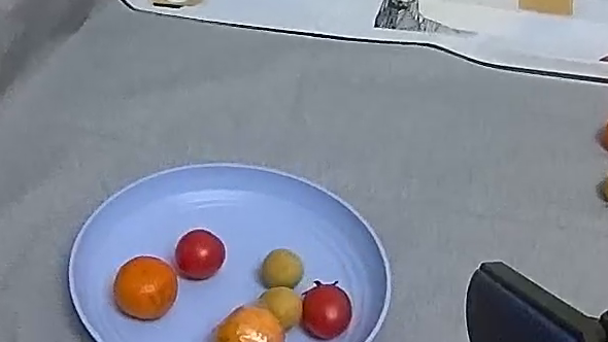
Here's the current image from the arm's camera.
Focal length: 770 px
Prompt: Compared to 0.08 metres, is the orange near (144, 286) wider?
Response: nope

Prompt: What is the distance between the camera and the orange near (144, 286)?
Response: about 0.436 metres

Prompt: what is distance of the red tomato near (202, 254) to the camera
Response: about 0.468 metres

